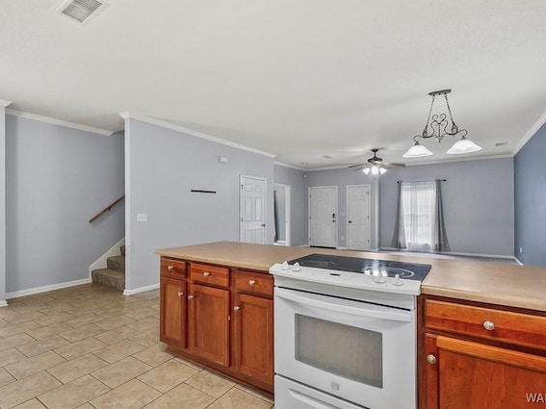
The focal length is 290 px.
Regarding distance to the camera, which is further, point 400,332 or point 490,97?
point 490,97

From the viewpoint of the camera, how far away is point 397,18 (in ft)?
6.93

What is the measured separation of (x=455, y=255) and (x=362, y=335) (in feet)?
25.1

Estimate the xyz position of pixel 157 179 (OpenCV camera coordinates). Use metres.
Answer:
(-1.84, -0.40, 4.52)

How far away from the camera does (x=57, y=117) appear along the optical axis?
14.1 ft

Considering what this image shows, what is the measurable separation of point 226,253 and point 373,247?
24.2 feet

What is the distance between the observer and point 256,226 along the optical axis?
6.75 meters

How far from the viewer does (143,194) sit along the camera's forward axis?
14.1 feet

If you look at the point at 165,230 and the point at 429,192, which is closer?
the point at 165,230

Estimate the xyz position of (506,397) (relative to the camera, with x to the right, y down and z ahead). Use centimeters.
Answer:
(94, 78, 120)

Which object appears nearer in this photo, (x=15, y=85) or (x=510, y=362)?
(x=510, y=362)

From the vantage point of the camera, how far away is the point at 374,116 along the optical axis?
14.3ft

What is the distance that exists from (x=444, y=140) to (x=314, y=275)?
549 cm

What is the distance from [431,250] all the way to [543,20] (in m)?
6.96

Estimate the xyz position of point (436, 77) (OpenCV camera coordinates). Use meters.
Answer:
(1.68, -1.31, 3.04)

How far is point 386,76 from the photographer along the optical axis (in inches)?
119

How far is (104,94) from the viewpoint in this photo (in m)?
3.43

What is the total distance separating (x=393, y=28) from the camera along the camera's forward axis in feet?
7.30

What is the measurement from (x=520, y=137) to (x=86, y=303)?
7.83 m

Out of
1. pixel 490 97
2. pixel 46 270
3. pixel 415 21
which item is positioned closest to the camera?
pixel 415 21

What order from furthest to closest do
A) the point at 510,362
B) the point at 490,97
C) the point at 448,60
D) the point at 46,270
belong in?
the point at 46,270 → the point at 490,97 → the point at 448,60 → the point at 510,362

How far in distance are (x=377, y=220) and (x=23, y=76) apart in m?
8.47

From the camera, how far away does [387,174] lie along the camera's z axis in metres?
8.85
